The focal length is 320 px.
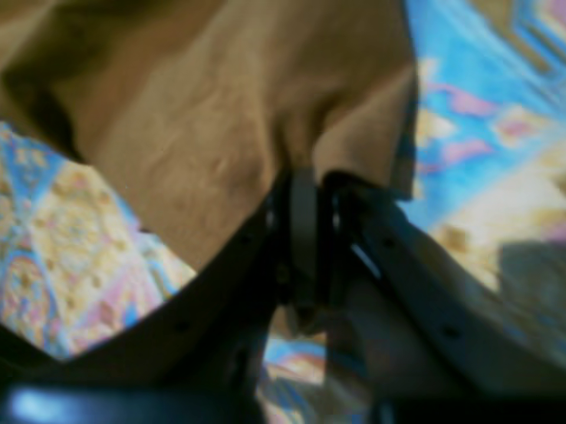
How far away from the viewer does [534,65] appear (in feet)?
0.295

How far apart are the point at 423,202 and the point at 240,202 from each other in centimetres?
6.9

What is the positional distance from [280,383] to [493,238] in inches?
4.20

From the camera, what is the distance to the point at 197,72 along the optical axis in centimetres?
13.9

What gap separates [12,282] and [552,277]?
346 millimetres

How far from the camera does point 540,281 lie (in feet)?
0.296

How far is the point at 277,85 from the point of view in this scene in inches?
4.42

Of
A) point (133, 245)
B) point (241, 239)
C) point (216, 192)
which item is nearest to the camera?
point (241, 239)

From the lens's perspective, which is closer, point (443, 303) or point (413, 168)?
point (443, 303)

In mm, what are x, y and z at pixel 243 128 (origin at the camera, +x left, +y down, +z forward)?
(15, -33, 128)

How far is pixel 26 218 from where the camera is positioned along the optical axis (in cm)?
25.7

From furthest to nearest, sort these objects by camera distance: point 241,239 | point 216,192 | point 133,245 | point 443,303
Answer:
point 133,245 → point 216,192 → point 241,239 → point 443,303

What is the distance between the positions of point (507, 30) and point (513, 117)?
2.7 cm

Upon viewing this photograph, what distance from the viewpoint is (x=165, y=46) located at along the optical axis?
14.8cm

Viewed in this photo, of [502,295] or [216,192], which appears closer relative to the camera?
[502,295]

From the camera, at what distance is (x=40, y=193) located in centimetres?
24.5

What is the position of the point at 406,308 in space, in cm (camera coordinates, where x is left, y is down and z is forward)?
(-2.4, 1.8, 6.0)

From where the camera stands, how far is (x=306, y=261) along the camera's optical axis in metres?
0.094

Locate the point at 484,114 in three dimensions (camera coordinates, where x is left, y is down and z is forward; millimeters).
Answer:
(-65, -31, 97)

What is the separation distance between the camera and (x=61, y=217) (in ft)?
0.760

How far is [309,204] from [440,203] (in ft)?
0.155

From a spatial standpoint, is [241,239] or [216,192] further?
[216,192]
